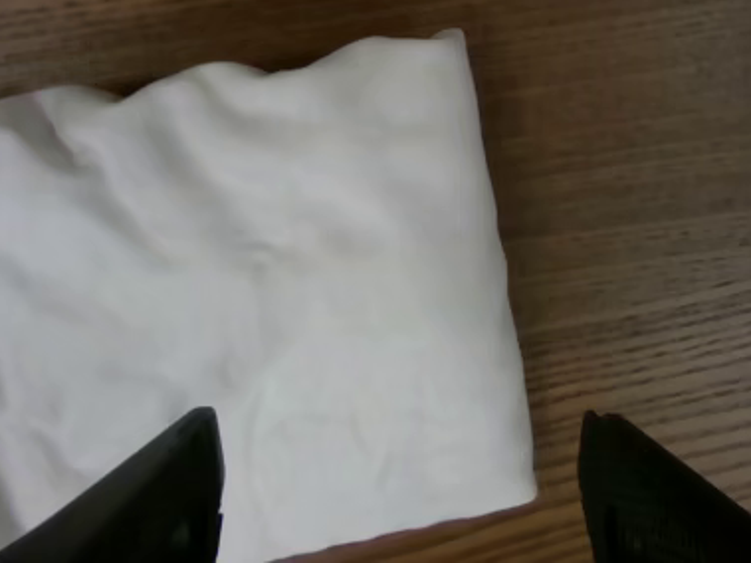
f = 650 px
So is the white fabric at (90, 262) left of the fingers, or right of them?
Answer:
left
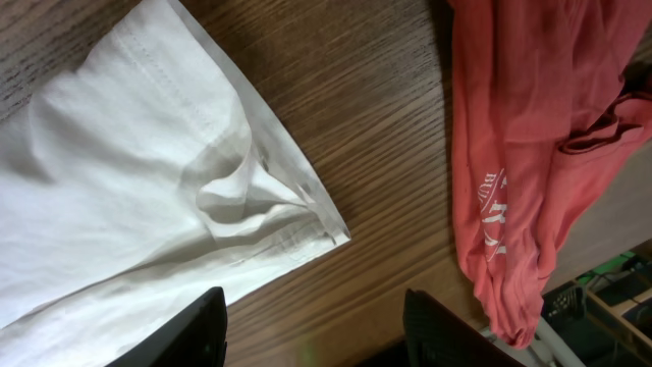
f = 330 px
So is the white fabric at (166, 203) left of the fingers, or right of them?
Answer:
left
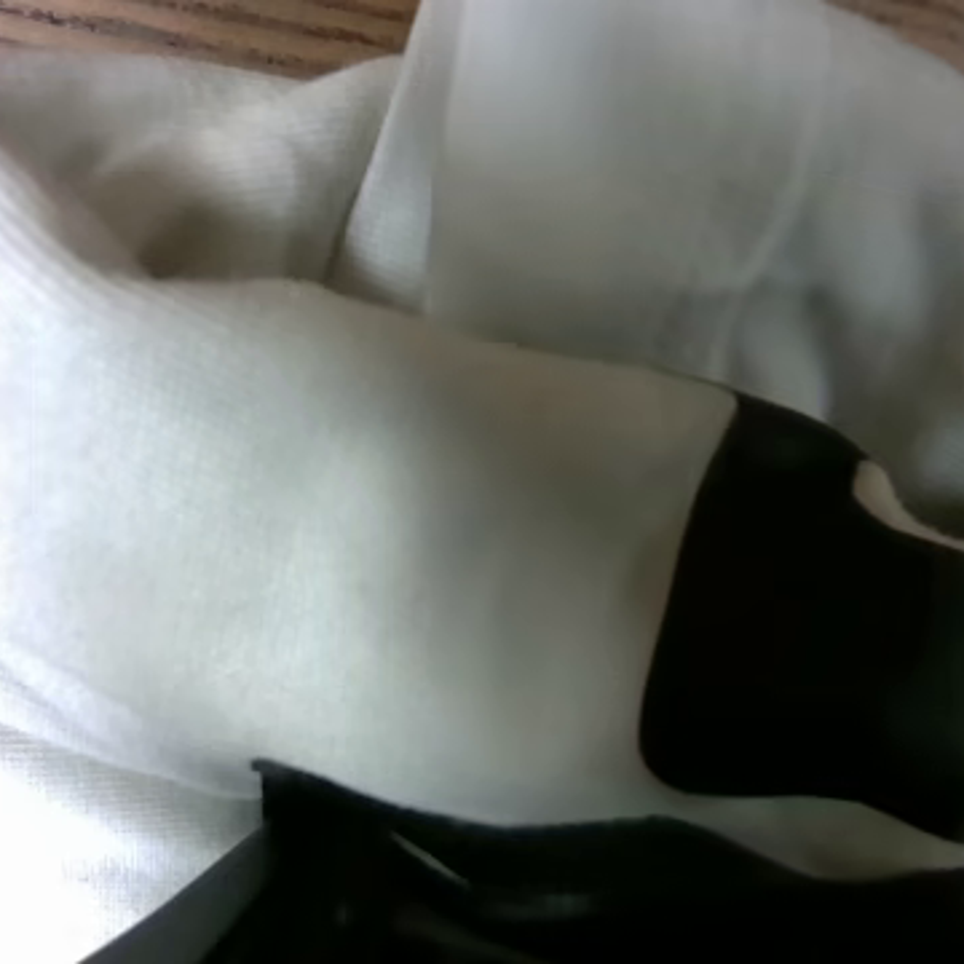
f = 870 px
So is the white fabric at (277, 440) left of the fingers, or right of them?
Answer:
left
